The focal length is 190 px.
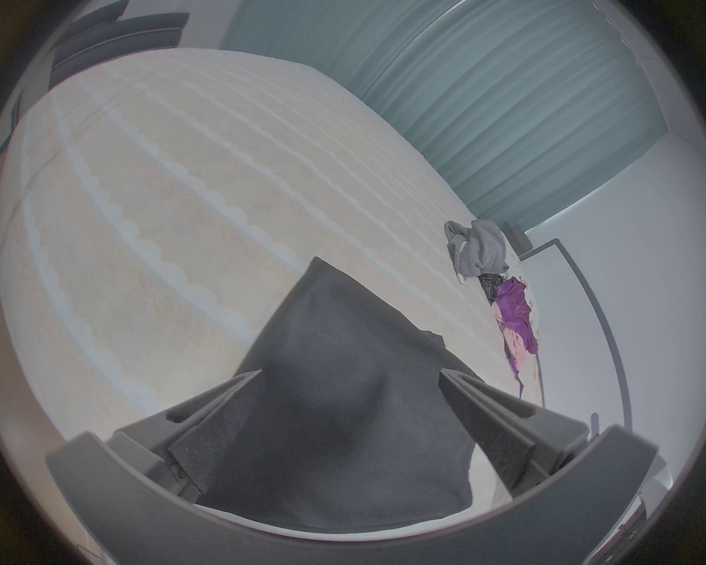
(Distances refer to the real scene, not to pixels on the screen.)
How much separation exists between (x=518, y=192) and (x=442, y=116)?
836 mm

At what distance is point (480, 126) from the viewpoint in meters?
0.93

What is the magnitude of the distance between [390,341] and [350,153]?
1.221 feet

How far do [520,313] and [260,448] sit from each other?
0.67 m

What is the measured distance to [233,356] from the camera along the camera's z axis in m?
0.11

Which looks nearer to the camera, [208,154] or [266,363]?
[266,363]

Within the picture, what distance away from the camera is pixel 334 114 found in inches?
17.08

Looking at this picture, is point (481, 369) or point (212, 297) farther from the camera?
point (481, 369)

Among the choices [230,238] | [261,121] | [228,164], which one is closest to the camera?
[230,238]

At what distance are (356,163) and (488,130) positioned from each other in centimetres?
137.6

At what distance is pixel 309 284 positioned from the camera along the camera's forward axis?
170mm

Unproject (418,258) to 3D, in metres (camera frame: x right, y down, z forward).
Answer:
(0.115, -0.042, 0.321)

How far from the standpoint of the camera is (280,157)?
22.4cm

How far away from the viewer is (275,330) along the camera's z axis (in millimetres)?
136

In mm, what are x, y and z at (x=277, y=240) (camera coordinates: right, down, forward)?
(-72, -41, 173)

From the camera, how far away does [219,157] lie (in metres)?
0.17

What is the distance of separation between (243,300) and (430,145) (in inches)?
63.11

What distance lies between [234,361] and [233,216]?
0.13 meters

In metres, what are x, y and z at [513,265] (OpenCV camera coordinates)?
(0.819, -0.088, 0.788)

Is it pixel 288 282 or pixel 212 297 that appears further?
pixel 288 282

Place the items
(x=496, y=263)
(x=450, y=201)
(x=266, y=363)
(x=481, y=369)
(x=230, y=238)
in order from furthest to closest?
1. (x=450, y=201)
2. (x=496, y=263)
3. (x=481, y=369)
4. (x=230, y=238)
5. (x=266, y=363)

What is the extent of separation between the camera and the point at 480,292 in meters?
0.48

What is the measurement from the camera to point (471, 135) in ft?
3.28
